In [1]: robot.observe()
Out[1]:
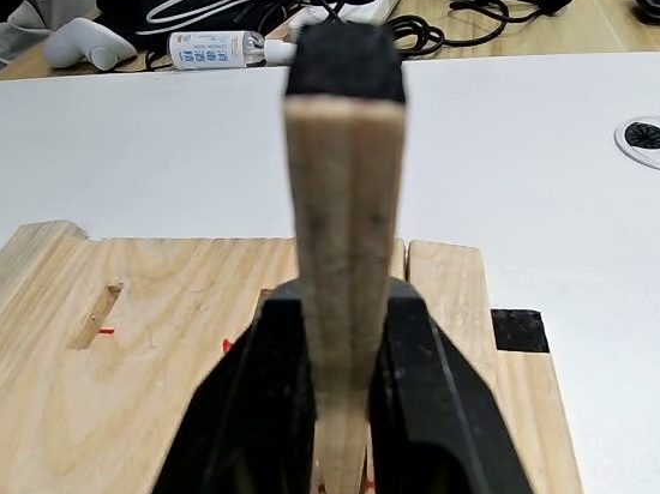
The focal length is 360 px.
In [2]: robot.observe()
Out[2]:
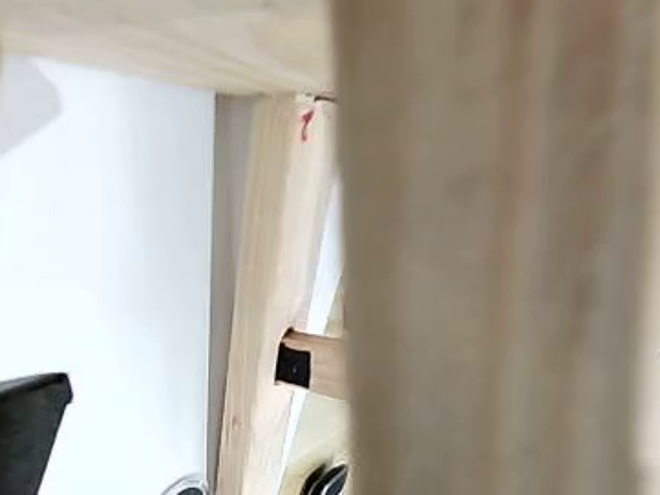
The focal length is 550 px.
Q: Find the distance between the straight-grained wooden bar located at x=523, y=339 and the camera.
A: ~4.5 cm
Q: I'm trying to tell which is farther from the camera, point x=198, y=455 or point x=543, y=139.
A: Point x=198, y=455
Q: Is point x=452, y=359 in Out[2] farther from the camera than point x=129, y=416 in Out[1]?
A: No
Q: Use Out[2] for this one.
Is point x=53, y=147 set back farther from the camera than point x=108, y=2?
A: Yes
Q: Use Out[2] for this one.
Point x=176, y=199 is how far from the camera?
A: ~19.9 cm
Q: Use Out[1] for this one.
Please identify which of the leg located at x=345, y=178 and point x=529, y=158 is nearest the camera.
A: The leg located at x=345, y=178
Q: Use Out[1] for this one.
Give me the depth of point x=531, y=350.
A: ~14.8 cm
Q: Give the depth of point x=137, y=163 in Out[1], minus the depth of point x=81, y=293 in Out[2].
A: 14.1 cm
